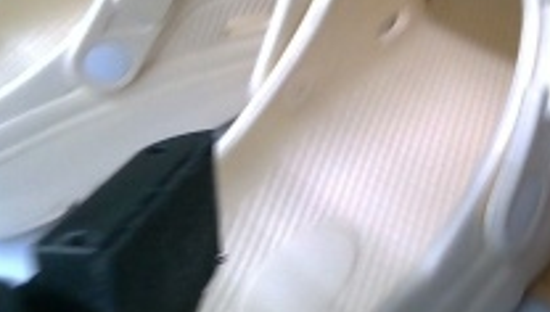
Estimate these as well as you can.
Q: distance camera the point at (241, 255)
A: Somewhere near 0.211 m.
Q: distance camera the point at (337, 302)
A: Somewhere near 0.192 m.
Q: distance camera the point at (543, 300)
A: Somewhere near 0.174 m.
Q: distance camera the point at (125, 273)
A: Somewhere near 0.069 m.
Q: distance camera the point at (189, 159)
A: Somewhere near 0.086 m.
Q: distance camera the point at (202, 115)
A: Somewhere near 0.238 m.
